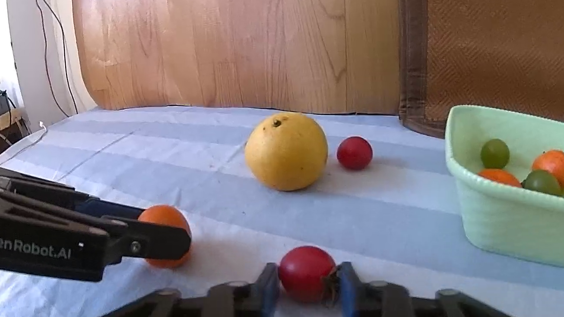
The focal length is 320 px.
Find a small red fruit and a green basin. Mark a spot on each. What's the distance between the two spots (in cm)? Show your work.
Small red fruit: pixel (306, 274), depth ≈ 13.4 cm
Green basin: pixel (530, 220), depth ≈ 14.3 cm
Offset across the image ≈ 12.2 cm
Depth offset = 14.3 − 13.4 = 0.9 cm
Straight-line distance = √(offset across the image² + depth offset²) = √(12.2² + 0.9²) = 12.2 cm
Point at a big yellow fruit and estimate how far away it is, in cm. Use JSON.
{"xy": [286, 157], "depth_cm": 22.9}
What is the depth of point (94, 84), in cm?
62.3
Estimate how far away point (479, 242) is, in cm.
17.8
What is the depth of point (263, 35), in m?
0.435
